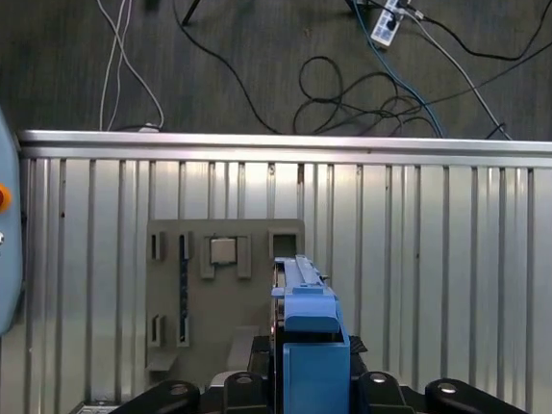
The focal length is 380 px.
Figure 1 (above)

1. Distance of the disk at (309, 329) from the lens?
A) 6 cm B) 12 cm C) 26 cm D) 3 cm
B
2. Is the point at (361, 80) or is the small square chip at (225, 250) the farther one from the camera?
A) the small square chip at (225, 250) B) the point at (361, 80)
B
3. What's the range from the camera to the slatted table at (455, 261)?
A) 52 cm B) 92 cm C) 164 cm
A
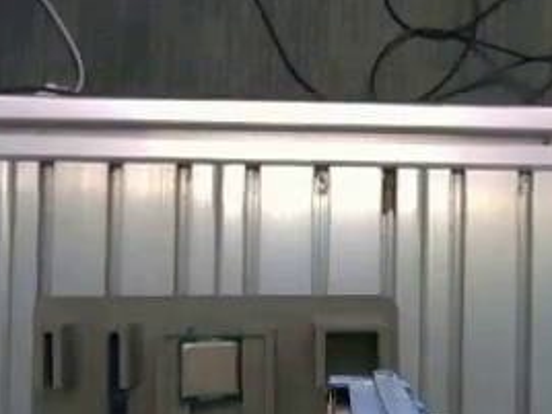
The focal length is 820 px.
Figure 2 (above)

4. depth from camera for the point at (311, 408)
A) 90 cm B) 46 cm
B
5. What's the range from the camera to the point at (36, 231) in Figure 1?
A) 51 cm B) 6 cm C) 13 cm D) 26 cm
A
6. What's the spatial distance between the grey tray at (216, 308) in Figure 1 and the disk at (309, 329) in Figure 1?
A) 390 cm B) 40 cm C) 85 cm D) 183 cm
B
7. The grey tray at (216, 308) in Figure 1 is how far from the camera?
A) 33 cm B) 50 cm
B
